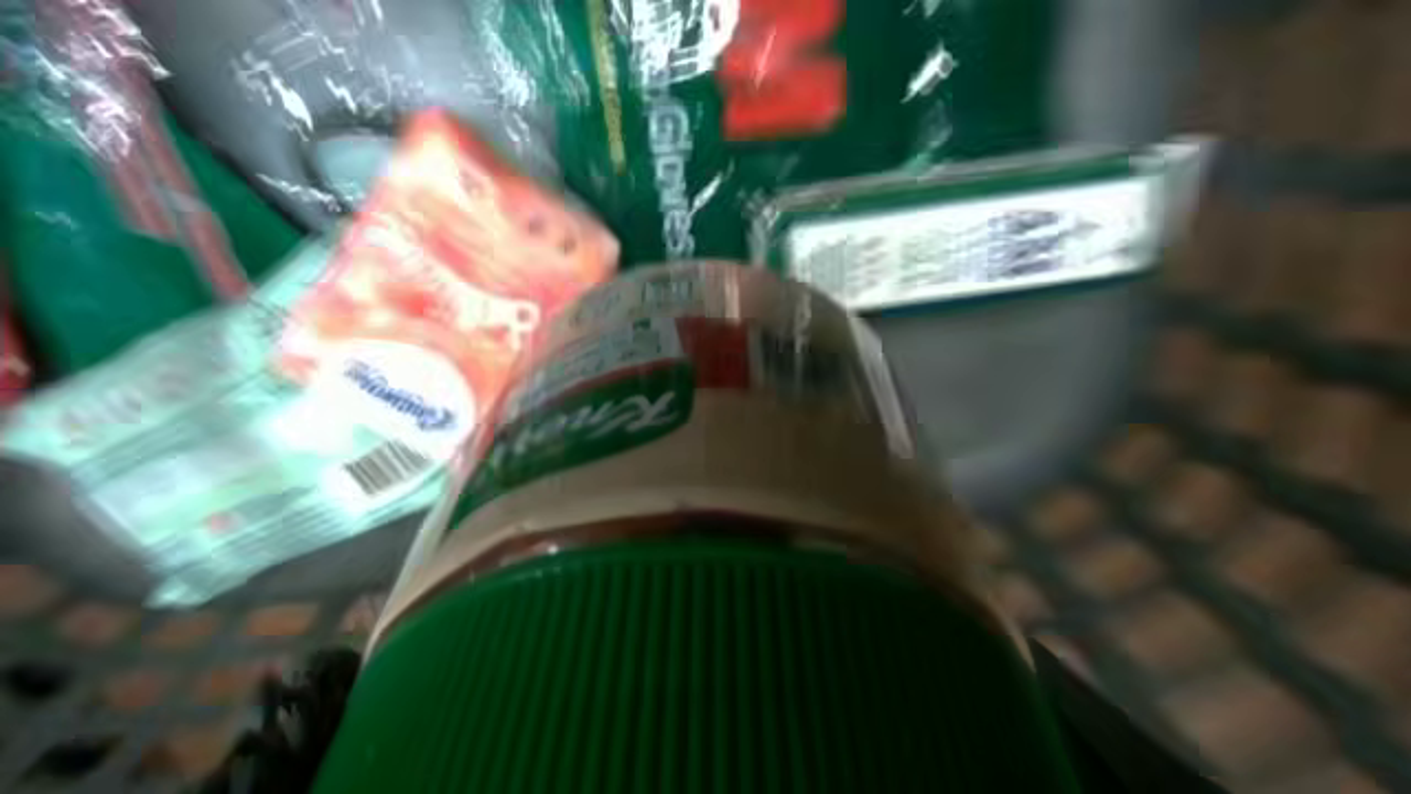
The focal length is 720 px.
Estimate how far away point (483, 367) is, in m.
0.19
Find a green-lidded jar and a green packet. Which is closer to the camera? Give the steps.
Green-lidded jar: at (688, 618), depth ≈ 5.6 cm
Green packet: at (228, 475), depth ≈ 20.1 cm
Compare the depths: 5.6 < 20.1
Answer: green-lidded jar
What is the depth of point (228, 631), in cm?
21.9
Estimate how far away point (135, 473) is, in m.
0.20
